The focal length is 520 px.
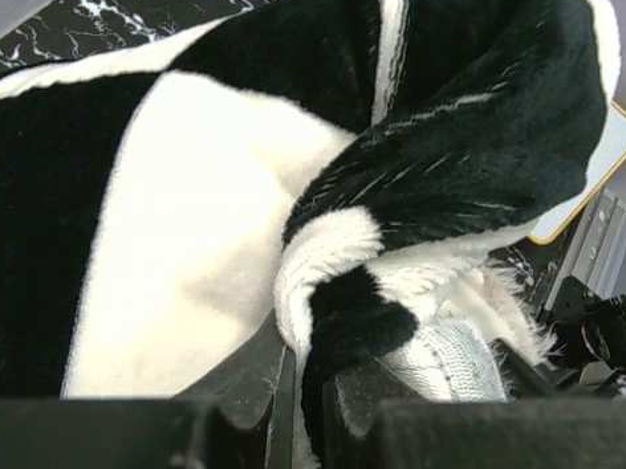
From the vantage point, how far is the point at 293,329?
0.106 metres

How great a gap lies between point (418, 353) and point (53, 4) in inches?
27.20

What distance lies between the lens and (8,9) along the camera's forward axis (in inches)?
22.97

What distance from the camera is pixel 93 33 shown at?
24.76 inches

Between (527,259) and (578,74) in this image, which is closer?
(578,74)

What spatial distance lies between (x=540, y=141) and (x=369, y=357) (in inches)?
2.49

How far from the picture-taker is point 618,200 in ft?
2.748

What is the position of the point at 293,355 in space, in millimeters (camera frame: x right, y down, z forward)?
(-4, 23, 99)

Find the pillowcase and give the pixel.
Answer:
(204, 209)

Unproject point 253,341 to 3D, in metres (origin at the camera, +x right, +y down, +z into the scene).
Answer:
(-0.012, 0.021, 0.104)

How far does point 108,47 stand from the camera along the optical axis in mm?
629

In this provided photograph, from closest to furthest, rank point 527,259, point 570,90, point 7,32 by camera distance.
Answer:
point 570,90 < point 7,32 < point 527,259

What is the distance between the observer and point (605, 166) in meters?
0.703

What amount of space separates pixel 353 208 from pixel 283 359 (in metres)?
0.037

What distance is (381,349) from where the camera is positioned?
0.097 m

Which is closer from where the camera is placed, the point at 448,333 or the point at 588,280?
the point at 448,333

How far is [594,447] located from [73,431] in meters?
0.032

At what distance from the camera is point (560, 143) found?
11.7 cm
